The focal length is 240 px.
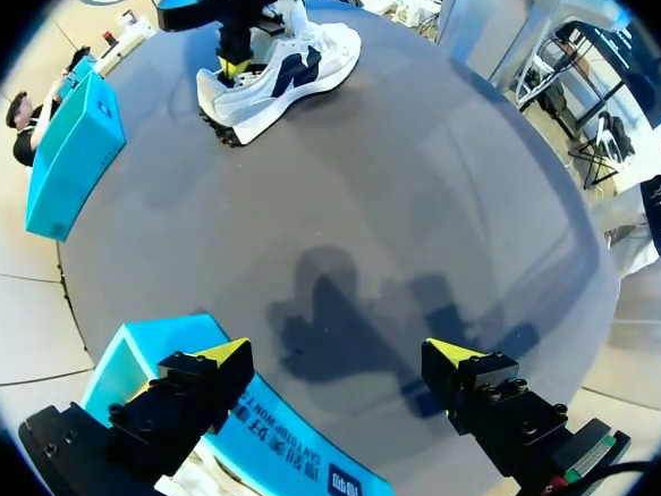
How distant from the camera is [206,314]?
0.864 ft

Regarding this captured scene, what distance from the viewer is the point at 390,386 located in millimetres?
246

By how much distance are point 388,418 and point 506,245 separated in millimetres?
280

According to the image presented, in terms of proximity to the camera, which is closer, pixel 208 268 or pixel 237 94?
pixel 237 94

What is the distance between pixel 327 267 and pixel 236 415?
186 mm

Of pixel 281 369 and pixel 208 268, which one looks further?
pixel 208 268

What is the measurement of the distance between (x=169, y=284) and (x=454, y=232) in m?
0.386

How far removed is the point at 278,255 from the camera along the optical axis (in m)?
0.277

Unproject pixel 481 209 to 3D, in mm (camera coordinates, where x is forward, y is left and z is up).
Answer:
(279, -206, 54)

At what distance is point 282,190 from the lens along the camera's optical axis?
290 millimetres

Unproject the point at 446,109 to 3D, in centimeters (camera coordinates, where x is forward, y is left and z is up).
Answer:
(30.8, -18.5, 22.5)

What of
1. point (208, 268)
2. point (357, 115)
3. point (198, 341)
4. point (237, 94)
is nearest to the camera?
point (198, 341)

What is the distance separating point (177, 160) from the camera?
1.009 ft

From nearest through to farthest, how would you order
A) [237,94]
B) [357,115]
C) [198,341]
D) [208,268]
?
[198,341] → [237,94] → [208,268] → [357,115]

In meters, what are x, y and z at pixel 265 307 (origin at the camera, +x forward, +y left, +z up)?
(0.267, 0.076, -0.068)

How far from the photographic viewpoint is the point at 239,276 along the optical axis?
0.274 m

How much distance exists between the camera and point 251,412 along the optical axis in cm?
18.2

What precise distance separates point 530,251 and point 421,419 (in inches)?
11.25

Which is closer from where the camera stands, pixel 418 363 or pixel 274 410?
pixel 274 410

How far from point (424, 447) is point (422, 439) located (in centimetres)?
1.8

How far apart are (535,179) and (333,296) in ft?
1.271

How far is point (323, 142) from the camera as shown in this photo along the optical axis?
0.301 m

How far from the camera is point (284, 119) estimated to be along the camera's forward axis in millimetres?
310
